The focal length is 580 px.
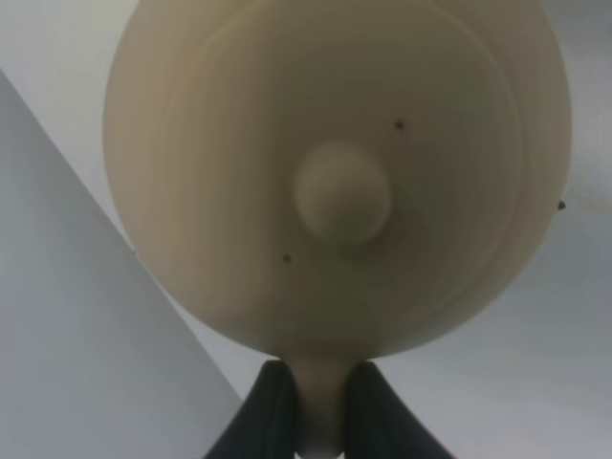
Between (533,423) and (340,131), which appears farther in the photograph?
(533,423)

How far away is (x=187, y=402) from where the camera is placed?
0.306 meters

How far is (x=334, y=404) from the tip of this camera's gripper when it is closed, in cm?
1.9

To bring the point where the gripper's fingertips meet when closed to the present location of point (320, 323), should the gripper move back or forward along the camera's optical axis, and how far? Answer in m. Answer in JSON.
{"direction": "back", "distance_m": 0.026}

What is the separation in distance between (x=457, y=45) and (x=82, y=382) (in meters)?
0.271

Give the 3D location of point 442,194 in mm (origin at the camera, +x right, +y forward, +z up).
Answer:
(20, 89, 6)

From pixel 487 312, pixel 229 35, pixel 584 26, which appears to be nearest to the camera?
pixel 229 35

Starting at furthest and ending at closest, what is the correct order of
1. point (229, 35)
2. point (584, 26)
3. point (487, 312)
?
point (487, 312), point (584, 26), point (229, 35)

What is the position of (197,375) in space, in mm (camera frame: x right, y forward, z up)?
(-60, 306, -74)

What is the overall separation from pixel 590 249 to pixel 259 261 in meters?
0.116

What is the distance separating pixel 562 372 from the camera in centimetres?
19.5

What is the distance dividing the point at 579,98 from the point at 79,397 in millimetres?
262

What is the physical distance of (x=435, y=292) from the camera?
0.097 meters

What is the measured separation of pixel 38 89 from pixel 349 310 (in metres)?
0.236

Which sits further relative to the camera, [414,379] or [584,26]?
[414,379]

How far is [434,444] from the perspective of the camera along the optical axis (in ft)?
0.287

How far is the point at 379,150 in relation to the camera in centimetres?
8.6

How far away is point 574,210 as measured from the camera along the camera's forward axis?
0.540ft

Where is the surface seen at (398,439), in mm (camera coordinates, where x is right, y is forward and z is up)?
(13, 87, -31)

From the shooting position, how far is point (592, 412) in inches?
7.72

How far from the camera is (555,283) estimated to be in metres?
0.179

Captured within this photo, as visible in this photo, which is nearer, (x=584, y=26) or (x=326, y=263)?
(x=326, y=263)

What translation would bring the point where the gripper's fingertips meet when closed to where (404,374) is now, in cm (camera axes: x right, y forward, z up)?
(3.5, 11.2, -2.7)

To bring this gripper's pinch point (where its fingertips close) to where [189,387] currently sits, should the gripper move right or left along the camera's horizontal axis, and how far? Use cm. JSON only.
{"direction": "left", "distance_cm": 6.7}

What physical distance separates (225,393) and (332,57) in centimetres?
25.8

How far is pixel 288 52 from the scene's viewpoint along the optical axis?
8.2 centimetres
